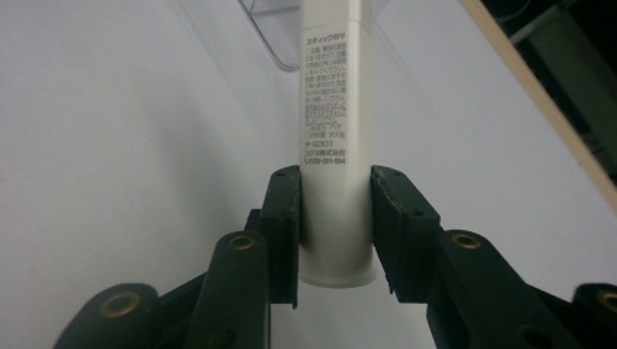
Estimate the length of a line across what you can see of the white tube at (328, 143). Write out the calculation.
True size ≈ 1.8 cm
Opposite edges: (300, 143), (368, 143)
Apparent size = 368 - 300 = 68 px
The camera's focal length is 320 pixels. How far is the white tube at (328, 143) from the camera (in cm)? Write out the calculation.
Distance from the camera = focal length * true size / apparent size = 320 * 1.8 / 68 = 8.5 cm
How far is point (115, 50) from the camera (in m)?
0.151
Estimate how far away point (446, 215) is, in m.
0.204
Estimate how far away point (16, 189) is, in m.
0.117
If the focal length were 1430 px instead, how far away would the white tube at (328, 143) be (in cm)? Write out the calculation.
Distance from the camera = focal length * true size / apparent size = 1430 * 1.8 / 68 = 37.9 cm
